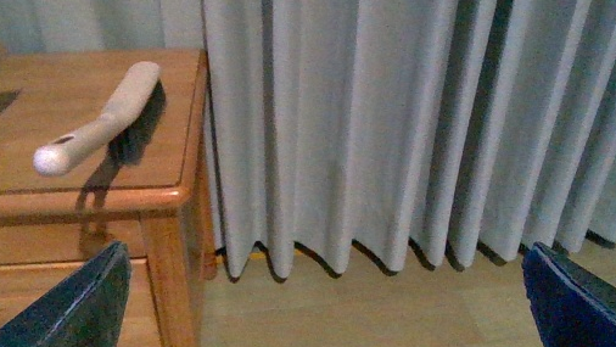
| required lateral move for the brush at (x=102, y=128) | left |
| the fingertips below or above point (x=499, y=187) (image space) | below |
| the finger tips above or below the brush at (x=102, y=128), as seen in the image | below |
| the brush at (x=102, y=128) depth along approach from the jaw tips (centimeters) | 31 |
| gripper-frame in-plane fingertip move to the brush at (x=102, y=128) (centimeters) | left by 17, then down by 13 |
